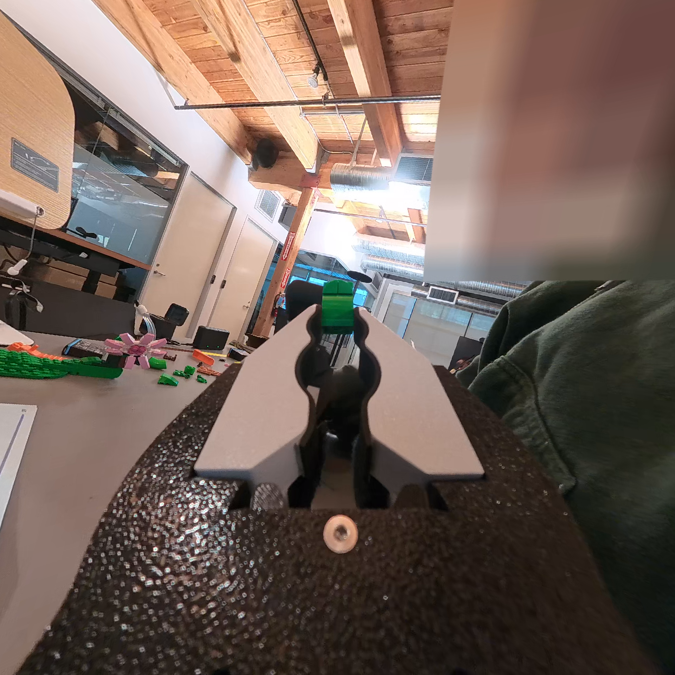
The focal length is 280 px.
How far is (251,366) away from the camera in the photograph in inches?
3.68

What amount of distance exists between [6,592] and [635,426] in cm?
30.2

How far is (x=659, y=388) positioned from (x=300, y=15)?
3.67 m

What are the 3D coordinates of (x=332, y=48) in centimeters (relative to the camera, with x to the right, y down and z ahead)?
(-4.5, -276.0, 270.3)

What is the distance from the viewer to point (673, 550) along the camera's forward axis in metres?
0.12

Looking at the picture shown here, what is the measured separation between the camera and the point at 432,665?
37mm

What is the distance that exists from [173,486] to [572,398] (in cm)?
24.2

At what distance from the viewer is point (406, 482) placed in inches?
2.62

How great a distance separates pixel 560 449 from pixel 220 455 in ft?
0.70

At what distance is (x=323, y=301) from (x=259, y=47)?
401.5 centimetres

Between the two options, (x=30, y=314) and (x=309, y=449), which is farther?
(x=30, y=314)

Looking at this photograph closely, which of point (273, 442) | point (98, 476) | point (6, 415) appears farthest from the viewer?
point (6, 415)

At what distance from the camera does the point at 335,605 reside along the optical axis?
42 mm

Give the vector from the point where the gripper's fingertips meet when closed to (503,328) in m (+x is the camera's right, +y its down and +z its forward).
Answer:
(0.190, 0.005, 0.172)

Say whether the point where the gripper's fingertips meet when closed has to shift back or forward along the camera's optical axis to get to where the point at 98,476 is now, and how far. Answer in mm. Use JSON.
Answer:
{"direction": "forward", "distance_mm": 31}

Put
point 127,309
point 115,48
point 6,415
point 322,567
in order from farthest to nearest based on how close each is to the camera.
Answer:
point 115,48, point 127,309, point 6,415, point 322,567

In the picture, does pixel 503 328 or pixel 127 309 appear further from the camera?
pixel 127 309

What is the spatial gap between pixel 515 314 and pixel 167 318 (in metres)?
0.74

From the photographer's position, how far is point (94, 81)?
9.430ft

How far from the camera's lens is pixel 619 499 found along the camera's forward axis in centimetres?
14.2

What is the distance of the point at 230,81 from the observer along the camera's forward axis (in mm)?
3515

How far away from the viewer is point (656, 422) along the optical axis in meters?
0.15

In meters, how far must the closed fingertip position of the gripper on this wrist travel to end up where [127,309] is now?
0.67

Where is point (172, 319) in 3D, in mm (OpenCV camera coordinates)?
(-416, -47, 715)

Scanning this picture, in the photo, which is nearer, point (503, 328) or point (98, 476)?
point (98, 476)

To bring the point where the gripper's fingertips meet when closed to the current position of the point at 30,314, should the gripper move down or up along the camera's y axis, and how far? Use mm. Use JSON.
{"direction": "up", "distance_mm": 25}

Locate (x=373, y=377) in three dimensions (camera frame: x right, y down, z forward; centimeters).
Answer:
(1.2, 1.4, 9.8)
